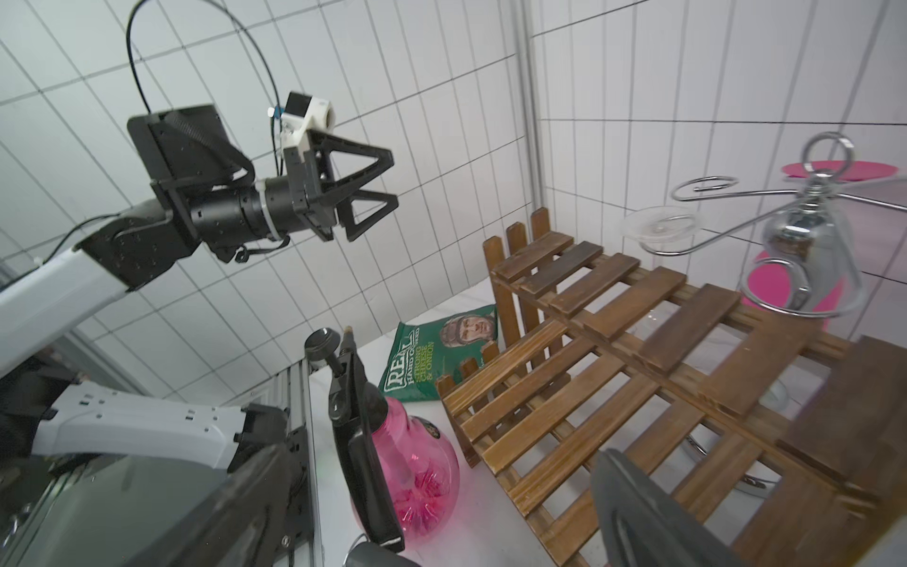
to line up with the gripper, the rack at column 810, row 504 should go in the frame to the left.
To place the pink sprayer at column 398, row 457 at the rack at column 810, row 504, the robot would have to move it horizontally to the right in the image.
the depth move for the pink sprayer at column 398, row 457 to reach the rack at column 810, row 504, relative to the camera, is closer
